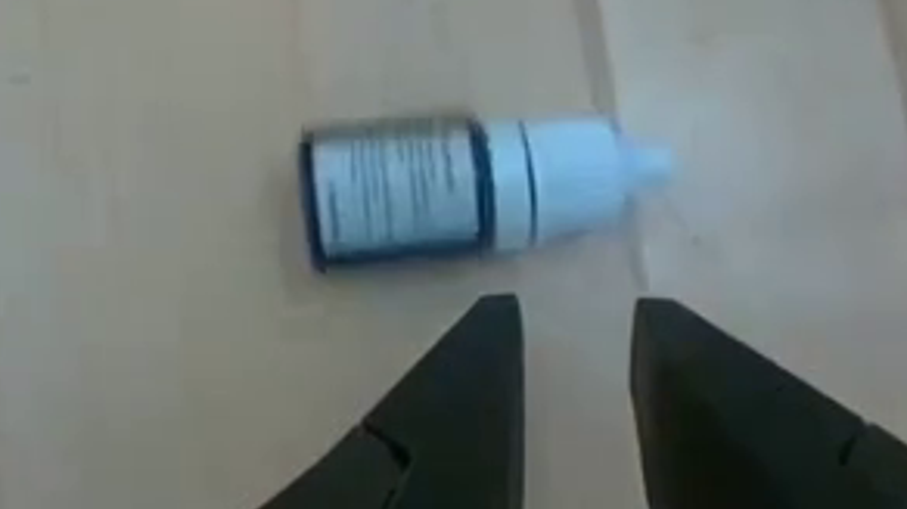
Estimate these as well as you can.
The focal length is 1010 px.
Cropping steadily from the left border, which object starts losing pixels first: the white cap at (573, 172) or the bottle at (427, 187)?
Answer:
the bottle
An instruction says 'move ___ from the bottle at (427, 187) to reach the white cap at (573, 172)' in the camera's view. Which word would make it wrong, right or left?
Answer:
left
